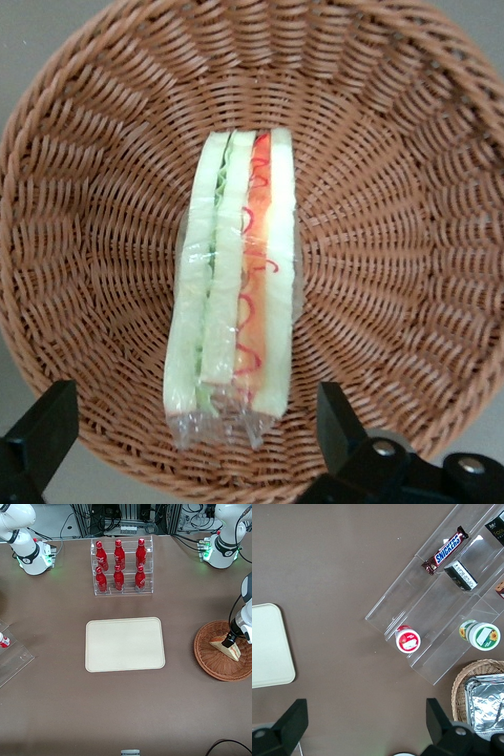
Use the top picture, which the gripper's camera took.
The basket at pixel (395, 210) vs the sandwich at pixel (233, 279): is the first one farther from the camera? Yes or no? Yes
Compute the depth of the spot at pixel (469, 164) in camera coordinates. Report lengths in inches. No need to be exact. 9 in.
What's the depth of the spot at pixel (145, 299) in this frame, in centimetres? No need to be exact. 26 cm, roughly.
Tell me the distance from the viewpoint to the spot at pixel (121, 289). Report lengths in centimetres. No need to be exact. Around 26 cm.
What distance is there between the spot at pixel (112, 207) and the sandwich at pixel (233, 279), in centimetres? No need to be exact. Close to 12 cm.
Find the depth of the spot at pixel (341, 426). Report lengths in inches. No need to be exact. It's roughly 5 in from the lens.
